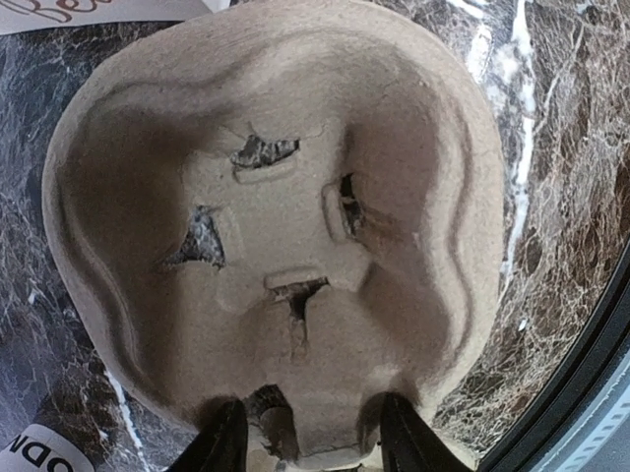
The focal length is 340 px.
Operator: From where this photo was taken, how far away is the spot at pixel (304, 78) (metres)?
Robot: 0.07 metres
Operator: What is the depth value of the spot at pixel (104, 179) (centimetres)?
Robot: 7 centimetres
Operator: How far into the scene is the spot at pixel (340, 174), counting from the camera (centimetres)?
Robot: 10 centimetres
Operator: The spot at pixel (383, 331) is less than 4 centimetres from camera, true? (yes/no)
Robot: no
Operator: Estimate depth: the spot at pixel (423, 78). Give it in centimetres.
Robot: 6 centimetres
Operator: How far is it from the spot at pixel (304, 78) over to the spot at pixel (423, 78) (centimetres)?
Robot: 3 centimetres
